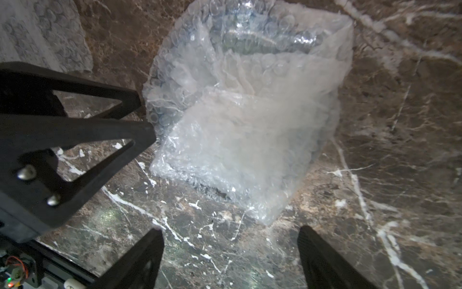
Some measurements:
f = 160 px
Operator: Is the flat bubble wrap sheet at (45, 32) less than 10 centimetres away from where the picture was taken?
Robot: no
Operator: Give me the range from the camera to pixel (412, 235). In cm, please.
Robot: 13.3
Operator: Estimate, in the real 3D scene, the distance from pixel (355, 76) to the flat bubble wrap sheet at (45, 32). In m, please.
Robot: 0.309
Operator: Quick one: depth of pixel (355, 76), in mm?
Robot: 121
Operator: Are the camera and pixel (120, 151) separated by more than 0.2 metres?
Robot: no
